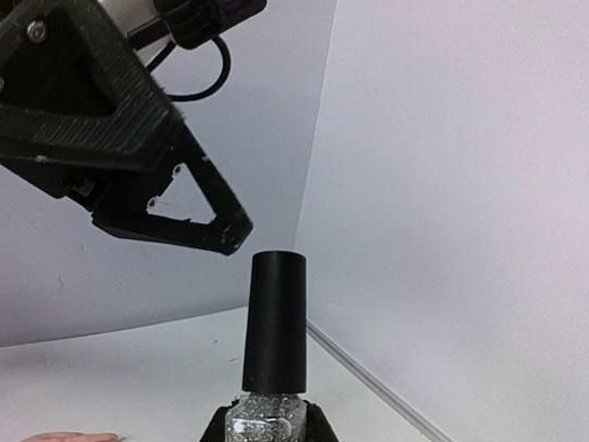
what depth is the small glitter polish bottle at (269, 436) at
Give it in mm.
approximately 71 mm

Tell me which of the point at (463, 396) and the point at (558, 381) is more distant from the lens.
the point at (463, 396)

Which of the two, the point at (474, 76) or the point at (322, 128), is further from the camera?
the point at (322, 128)

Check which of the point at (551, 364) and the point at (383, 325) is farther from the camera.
the point at (383, 325)

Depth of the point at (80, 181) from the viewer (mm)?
approximately 145 mm

